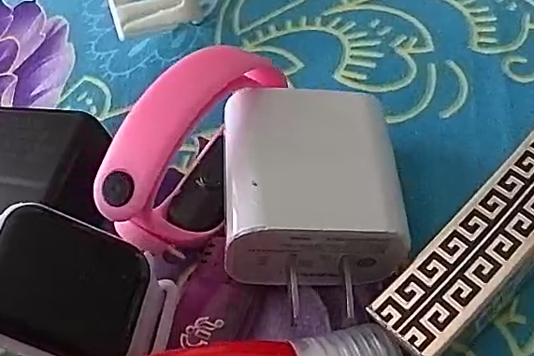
Seen from the camera, in which direction would pushing the white charger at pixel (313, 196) sideways never bring it nearer to the gold-and-black fret-patterned lighter: left or right? -> left
If the white charger were pushed straight away from the gold-and-black fret-patterned lighter, which way would it move from the camera's view, right or left? -> left
